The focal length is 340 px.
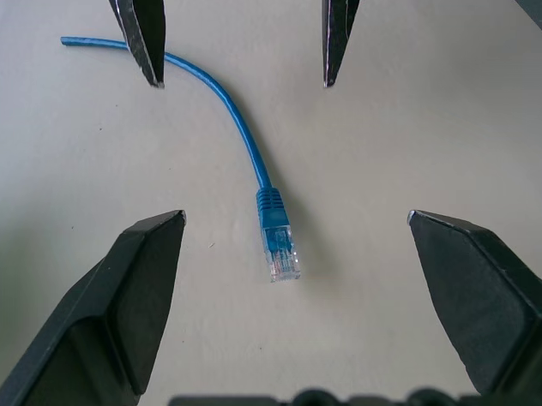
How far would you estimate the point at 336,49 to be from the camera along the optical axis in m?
0.12

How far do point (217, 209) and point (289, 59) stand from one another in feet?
0.32

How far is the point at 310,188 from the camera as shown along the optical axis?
0.15 metres

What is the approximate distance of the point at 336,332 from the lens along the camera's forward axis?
12.2 cm

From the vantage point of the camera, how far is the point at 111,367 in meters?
0.06

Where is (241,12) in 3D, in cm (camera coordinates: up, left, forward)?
(12.3, 1.9, 21.6)

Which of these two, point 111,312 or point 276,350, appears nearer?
point 111,312

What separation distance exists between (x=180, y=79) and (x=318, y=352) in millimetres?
165

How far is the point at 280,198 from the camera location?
14.9 cm

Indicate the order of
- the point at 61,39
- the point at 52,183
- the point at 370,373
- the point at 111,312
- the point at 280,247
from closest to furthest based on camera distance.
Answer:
1. the point at 111,312
2. the point at 370,373
3. the point at 280,247
4. the point at 52,183
5. the point at 61,39

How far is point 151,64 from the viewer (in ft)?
0.43

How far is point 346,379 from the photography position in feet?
0.38

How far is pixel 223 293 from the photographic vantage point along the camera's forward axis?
136mm

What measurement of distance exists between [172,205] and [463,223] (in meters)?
0.12

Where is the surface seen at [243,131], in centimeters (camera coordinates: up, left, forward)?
(3.6, 1.4, 17.0)

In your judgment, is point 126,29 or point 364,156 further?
point 364,156

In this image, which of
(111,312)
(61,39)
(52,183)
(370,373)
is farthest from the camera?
(61,39)

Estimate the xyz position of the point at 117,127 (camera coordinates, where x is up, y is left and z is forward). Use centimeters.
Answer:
(4.3, 8.6, 18.9)

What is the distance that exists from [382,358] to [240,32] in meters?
0.19

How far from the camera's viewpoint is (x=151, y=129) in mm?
184

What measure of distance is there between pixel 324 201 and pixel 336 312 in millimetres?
47

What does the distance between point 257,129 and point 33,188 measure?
12.3 centimetres
